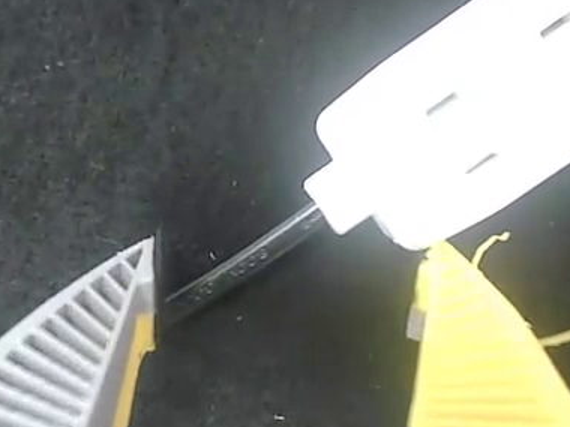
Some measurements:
Checking the white outlet block located at column 482, row 107 against the surface at column 288, row 182, the farther from the camera turns out to be the surface at column 288, row 182.
From where the picture was taken, the surface at column 50, row 29 is about 119 millimetres away.
The estimated depth of the surface at column 230, row 411 from the camera is 140 millimetres.
In camera coordinates, the surface at column 303, row 192 has a depth of 132 millimetres.
The distance of the surface at column 158, row 393 from the white outlet block located at column 482, row 107 is about 82 millimetres.
From the viewpoint of this photo, the surface at column 42, row 143 is 123 millimetres away.
Taking depth into account, the surface at column 303, row 192 and the surface at column 42, row 143 are 50 millimetres apart.
Along the camera's viewing axis, the surface at column 158, row 393 is 137 millimetres out.
